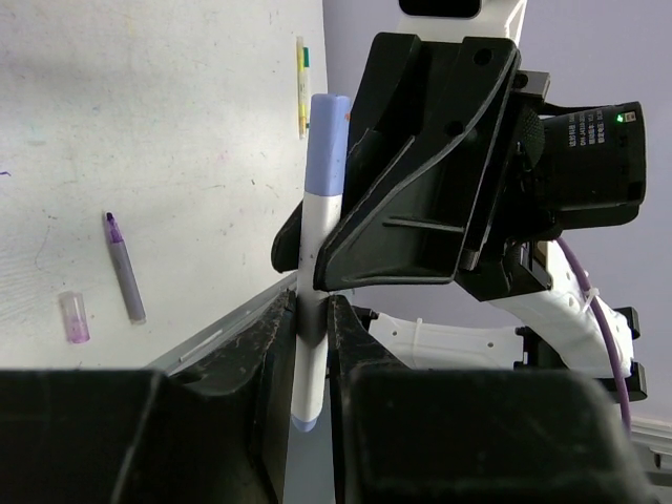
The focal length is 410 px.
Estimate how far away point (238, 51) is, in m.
0.502
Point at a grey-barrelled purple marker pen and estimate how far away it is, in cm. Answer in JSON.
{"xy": [118, 247], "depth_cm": 35.1}
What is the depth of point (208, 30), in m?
0.450
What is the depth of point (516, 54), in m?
0.157
